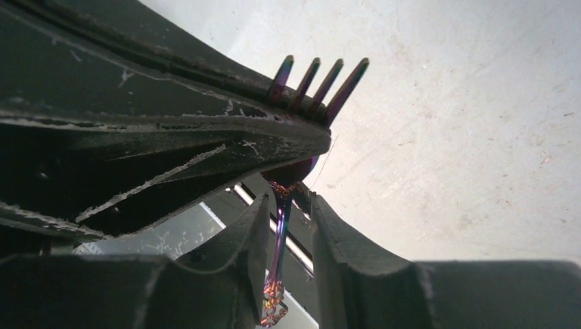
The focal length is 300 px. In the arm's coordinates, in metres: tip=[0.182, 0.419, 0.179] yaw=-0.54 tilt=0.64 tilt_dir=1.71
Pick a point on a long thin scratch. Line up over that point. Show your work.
Long thin scratch: at (338, 135)
Spot straight below the gripper: (362, 121)
Offset right in the picture ≈ -0.023 m
Offset up in the picture ≈ -0.017 m
Picture right, in the arm's axes = (cos(yaw), sin(yaw)) = (cos(-0.54), sin(-0.54)) = (0.858, -0.514)
Picture up, in the arm's axes = (-sin(yaw), cos(yaw)) = (0.514, 0.858)
Move = offset right · picture right + offset up · picture up = -0.023 · (0.858, -0.514) + (-0.017) · (0.514, 0.858) = (-0.028, -0.003) m
Goal = tip + move = (0.182, 0.419) + (-0.028, -0.003) = (0.154, 0.416) m
Distance to move = √((-0.028)² + (-0.003)²) = 0.028 m
Lined up before the move (within 0.02 m)? 0.028 ≥ 0.02, so no
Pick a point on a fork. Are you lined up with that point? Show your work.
Fork: at (283, 176)
Spot straight below the gripper: (362, 121)
Offset right in the picture ≈ 0.007 m, ignoring height (the point only appears left of the landing spot because of the viewpoint)
Offset up in the picture ≈ 0.022 m, ignoring height (the point only appears below the landing spot because of the viewpoint)
Picture right, in the arm's axes = (cos(yaw), sin(yaw)) = (cos(-0.54), sin(-0.54)) = (0.858, -0.514)
Picture up, in the arm's axes = (-sin(yaw), cos(yaw)) = (0.514, 0.858)
Move = offset right · picture right + offset up · picture up = 0.007 · (0.858, -0.514) + 0.022 · (0.514, 0.858) = (0.017, 0.015) m
Goal = tip + move = (0.182, 0.419) + (0.017, 0.015) = (0.199, 0.434) m
Distance to move = √(0.017² + 0.015²) = 0.023 m
Lined up (within 0.02 m)? 0.023 ≥ 0.02, so no
